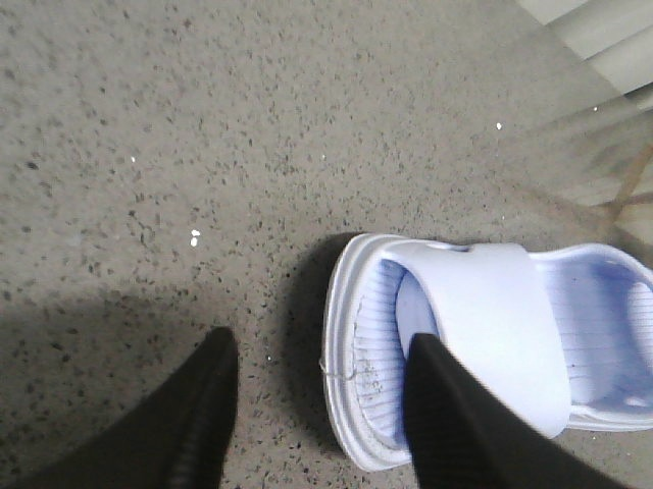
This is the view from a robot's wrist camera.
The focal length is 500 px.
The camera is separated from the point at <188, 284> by 178 mm.
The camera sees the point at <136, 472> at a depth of 61 mm.
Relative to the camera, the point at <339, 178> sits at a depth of 251 mm.
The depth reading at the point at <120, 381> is 154 mm.
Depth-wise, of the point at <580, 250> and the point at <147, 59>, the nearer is the point at <147, 59>.
